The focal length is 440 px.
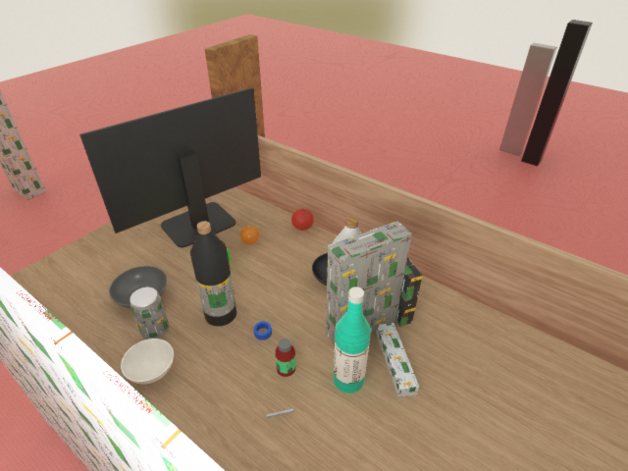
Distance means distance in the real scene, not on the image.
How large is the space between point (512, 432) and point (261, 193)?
128.2 centimetres

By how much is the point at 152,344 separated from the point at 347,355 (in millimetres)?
503

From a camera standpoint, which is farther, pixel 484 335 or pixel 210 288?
pixel 484 335

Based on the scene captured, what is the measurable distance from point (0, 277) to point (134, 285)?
2.470 feet

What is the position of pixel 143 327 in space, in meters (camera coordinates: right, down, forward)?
(-0.430, 0.231, 1.118)

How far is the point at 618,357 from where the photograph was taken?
4.085 feet

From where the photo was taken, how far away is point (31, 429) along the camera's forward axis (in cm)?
164.6

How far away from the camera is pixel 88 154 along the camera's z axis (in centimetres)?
118.2

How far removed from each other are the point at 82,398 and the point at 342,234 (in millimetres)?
650

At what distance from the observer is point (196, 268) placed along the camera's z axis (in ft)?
3.509

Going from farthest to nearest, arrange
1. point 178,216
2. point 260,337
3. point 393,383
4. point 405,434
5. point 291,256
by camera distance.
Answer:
point 178,216 → point 291,256 → point 260,337 → point 393,383 → point 405,434

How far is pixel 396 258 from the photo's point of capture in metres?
1.041

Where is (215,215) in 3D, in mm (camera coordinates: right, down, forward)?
(-348, -71, 1566)

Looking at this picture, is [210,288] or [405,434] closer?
[405,434]

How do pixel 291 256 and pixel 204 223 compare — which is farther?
pixel 291 256

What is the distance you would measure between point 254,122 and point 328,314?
71.4 centimetres

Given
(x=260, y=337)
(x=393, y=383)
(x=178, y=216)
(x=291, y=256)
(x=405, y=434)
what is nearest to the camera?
(x=405, y=434)

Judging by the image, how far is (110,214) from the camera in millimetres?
1307

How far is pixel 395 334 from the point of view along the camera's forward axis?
1131 mm

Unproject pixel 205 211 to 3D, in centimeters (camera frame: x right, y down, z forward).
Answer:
(-36.5, -8.1, 149.1)

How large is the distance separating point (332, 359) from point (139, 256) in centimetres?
71.3

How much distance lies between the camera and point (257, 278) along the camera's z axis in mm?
1336

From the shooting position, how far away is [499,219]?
2661mm
